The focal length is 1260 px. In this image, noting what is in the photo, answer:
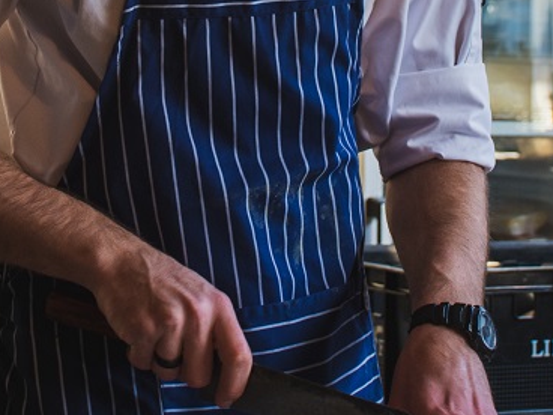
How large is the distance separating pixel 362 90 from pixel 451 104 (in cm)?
8

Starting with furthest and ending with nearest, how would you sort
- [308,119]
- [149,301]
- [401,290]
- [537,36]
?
[537,36]
[401,290]
[308,119]
[149,301]

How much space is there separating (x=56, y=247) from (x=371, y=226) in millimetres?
1649

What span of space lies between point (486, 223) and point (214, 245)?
29cm

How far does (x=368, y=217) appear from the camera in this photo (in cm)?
232

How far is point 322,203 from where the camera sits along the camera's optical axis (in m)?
1.01

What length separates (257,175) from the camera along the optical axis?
955 mm

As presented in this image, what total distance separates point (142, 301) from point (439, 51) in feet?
1.49

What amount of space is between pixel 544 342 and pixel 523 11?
155 cm

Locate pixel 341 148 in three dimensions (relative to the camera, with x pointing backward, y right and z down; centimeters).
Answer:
(-103, 5, -5)

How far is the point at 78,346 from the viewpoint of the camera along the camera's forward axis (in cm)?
92

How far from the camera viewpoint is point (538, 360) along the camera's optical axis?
1.49 meters

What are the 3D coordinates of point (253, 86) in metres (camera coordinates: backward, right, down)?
(-0.96, -0.02, -0.09)

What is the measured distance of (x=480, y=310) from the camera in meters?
1.00

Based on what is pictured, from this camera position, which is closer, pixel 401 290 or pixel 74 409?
pixel 74 409

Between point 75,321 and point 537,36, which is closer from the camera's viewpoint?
point 75,321

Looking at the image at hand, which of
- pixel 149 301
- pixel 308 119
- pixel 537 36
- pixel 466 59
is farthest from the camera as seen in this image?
pixel 537 36

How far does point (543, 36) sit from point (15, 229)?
2.23m

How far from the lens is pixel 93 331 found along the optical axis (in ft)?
3.00

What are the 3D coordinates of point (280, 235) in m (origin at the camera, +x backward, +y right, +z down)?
(-0.97, 0.00, 0.02)

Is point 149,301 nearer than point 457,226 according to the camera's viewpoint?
Yes

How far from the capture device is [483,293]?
1.07m

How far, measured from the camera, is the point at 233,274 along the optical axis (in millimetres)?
944
